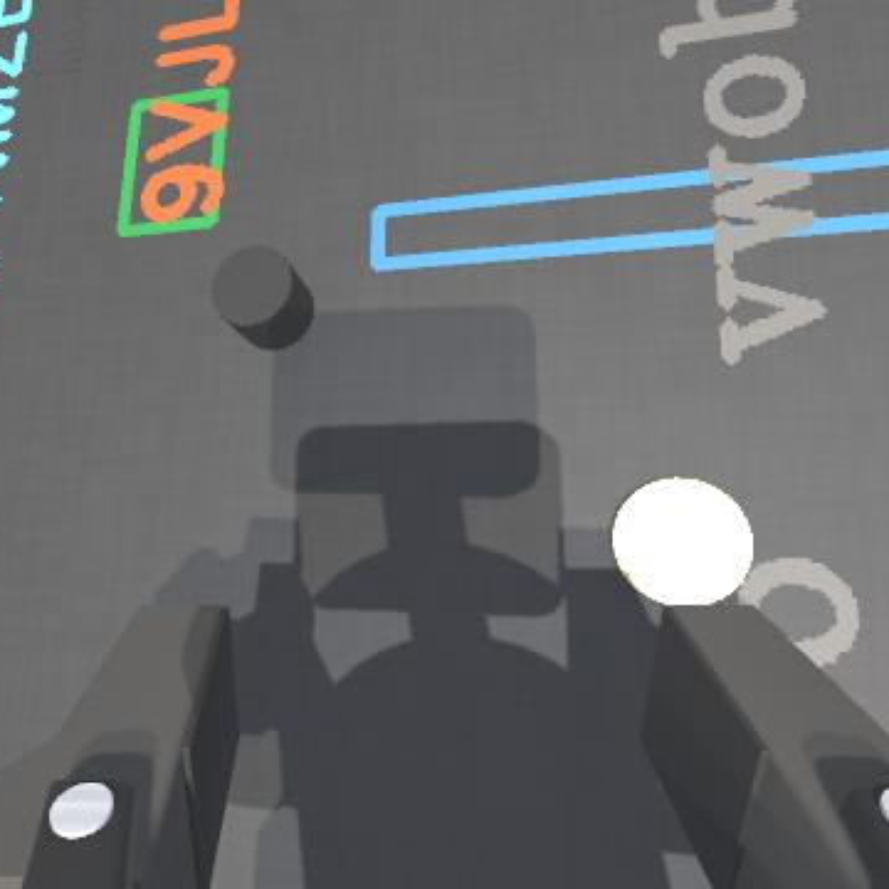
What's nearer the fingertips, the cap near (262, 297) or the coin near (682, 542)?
The coin
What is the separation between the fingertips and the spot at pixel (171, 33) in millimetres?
184 mm
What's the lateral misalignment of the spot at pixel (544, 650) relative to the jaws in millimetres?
Right by 26 mm
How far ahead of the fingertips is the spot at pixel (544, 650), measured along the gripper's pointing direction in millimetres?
43 mm
